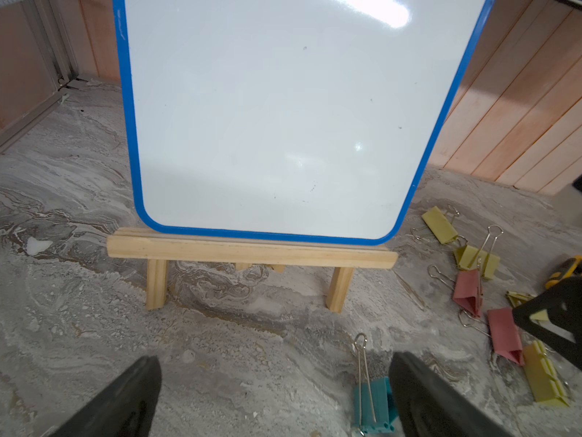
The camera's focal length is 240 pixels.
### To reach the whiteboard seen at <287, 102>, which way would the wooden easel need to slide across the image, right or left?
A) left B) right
B

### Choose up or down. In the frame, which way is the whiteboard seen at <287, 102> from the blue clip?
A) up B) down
A

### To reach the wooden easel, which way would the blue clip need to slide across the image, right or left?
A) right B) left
B

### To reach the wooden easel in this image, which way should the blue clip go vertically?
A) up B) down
A

